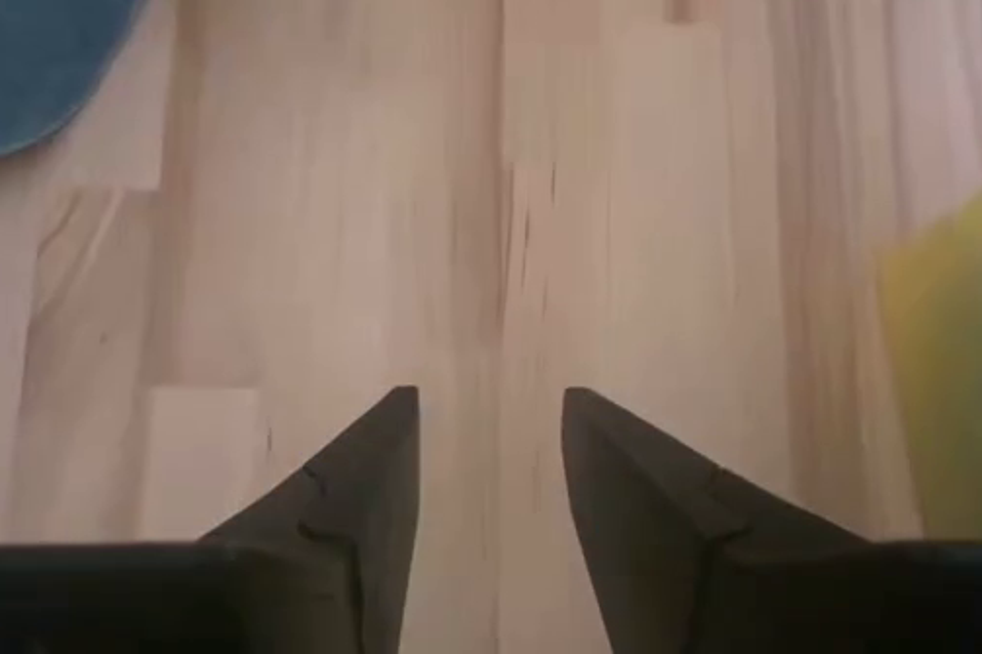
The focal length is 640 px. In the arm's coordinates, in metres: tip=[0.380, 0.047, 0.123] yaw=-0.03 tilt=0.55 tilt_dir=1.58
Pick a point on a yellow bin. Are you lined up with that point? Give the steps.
Yellow bin: at (975, 377)
Where the gripper would land: (474, 423)
Gap right in the image ≈ 0.161 m
Gap up in the image ≈ 0.015 m
Image right, in the arm's axes = (cos(yaw), sin(yaw)) = (cos(-0.03), sin(-0.03)) = (1.000, -0.030)
Image up, in the arm's axes = (-sin(yaw), cos(yaw)) = (0.030, 1.000)
Move = gap right × image right + gap up × image up = 0.161 × (1.000, -0.030) + 0.015 × (0.030, 1.000) = (0.161, 0.010) m
Goal = tip + move = (0.380, 0.047) + (0.161, 0.010) = (0.541, 0.057) m
Length of the move = √(0.161² + 0.010²) = 0.161 m
Lined up (within 0.02 m)? 0.161 ≥ 0.02, so no
